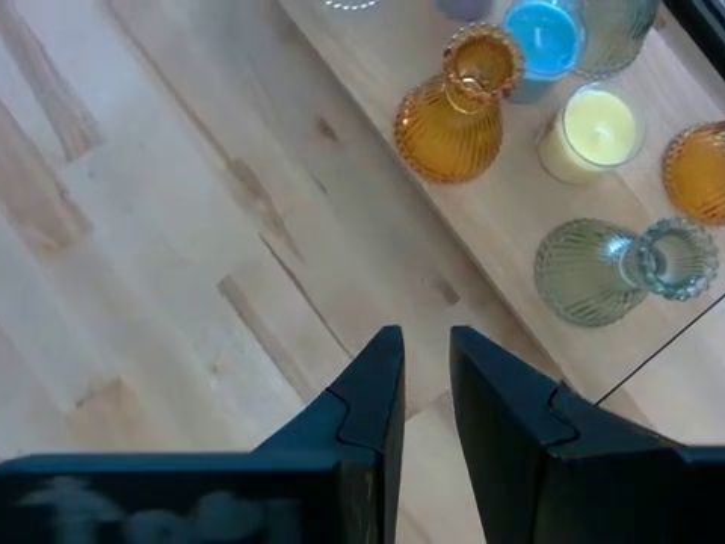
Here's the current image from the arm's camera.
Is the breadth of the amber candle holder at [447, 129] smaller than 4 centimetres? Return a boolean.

false

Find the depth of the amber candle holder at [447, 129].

0.274 metres

